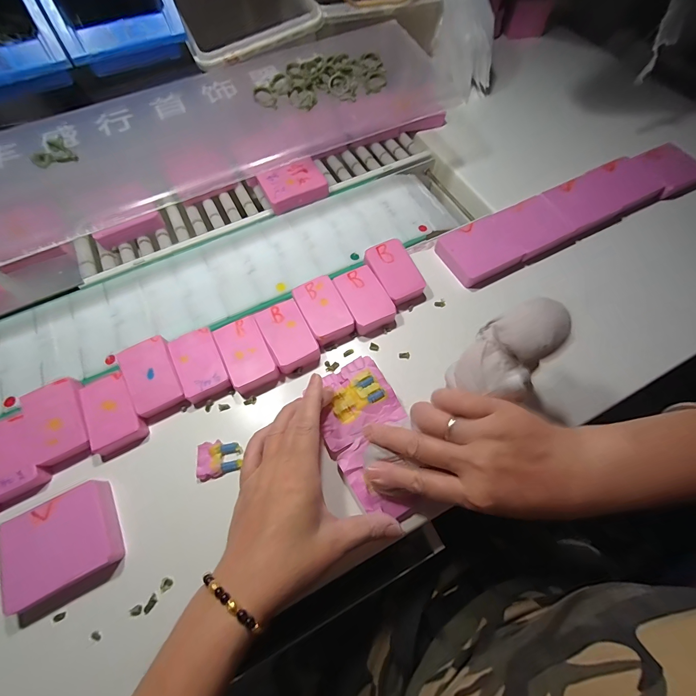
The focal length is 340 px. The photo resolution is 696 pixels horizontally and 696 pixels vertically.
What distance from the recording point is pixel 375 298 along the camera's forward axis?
0.36 m

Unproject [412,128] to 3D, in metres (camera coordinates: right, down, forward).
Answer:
(0.099, -0.337, 0.518)

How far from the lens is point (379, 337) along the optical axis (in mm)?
361

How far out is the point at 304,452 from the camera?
0.26 metres

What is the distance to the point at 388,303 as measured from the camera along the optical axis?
1.174 ft

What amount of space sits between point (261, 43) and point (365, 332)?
1.233 feet

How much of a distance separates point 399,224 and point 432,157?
15.7 cm

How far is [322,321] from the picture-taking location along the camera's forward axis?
0.35 m

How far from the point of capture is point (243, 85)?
0.40 metres

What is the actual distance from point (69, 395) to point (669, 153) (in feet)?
2.60

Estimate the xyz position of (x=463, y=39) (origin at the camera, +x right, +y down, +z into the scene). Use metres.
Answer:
(0.170, -0.454, 0.497)

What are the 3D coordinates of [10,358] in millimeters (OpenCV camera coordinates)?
(-349, 11, 348)

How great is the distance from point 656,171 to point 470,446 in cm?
50.4

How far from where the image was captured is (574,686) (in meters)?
0.17

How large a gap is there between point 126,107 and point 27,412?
0.34m

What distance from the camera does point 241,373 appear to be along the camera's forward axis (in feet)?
1.07

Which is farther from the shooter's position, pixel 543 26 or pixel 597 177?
pixel 543 26

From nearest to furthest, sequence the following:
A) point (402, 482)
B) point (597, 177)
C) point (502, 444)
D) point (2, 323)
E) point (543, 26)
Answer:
point (502, 444) → point (402, 482) → point (2, 323) → point (597, 177) → point (543, 26)

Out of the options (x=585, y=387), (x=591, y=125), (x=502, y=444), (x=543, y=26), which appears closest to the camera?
(x=502, y=444)

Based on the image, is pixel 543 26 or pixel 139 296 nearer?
pixel 139 296

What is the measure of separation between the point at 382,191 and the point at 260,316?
24.1 cm

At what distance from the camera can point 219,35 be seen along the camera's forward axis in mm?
552

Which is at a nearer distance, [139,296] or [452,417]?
[452,417]
